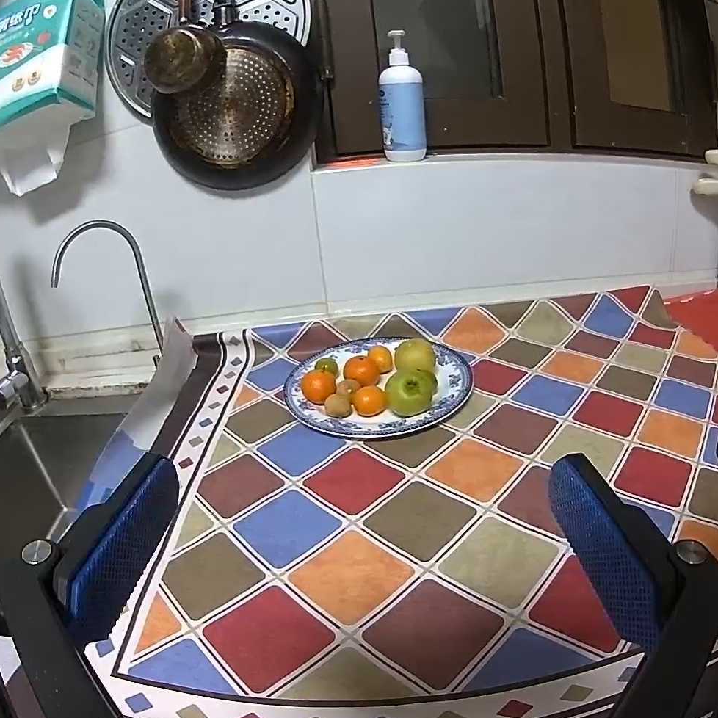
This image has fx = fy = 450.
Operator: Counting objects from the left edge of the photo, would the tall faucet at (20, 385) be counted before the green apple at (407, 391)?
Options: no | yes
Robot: yes
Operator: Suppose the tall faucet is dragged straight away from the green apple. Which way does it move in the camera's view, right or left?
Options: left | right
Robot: left
